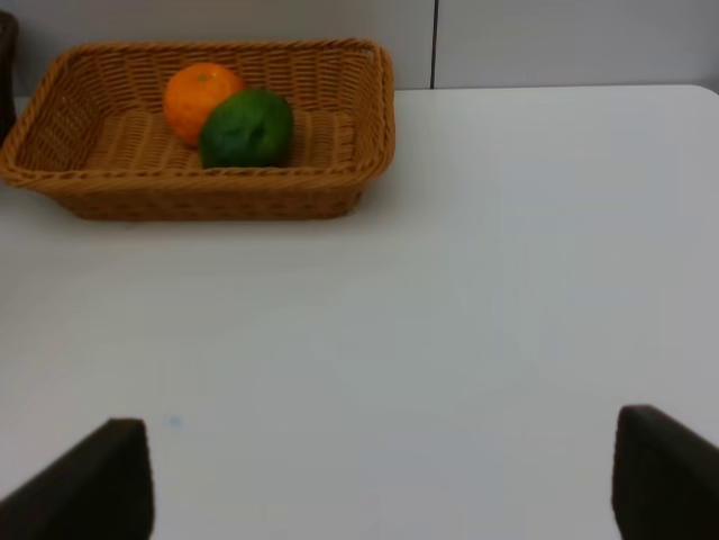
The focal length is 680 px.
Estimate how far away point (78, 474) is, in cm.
9.6
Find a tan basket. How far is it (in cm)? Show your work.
Location: (381, 101)
Edges: (10, 134), (395, 128)
Size in pixels = sqrt((395 - 10)**2 + (134 - 128)**2) = 385 px
True size ~ 29.9 cm
Distance from the camera = focal length * true size / size in pixels = 680 * 29.9 / 385 = 52.8 cm
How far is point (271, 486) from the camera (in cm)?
39.8
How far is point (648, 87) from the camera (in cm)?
66.7
